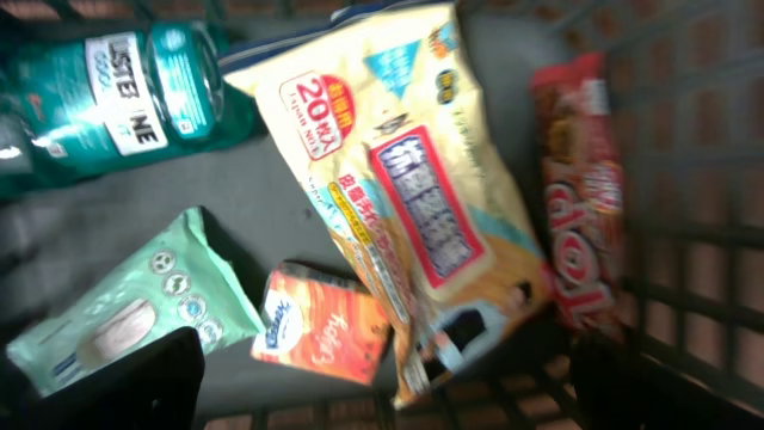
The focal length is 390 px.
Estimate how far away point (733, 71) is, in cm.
15.5
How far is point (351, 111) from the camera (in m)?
0.19
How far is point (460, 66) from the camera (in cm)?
21.0
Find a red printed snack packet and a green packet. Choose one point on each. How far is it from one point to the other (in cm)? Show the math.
Red printed snack packet: at (579, 161), depth ≈ 22.4 cm
Green packet: at (171, 290), depth ≈ 20.5 cm
Offset across the image ≈ 23.8 cm
Depth offset = 22.4 − 20.5 = 1.9 cm
Total distance = √(offset across the image² + depth offset²) = √(23.8² + 1.9²) = 23.9 cm
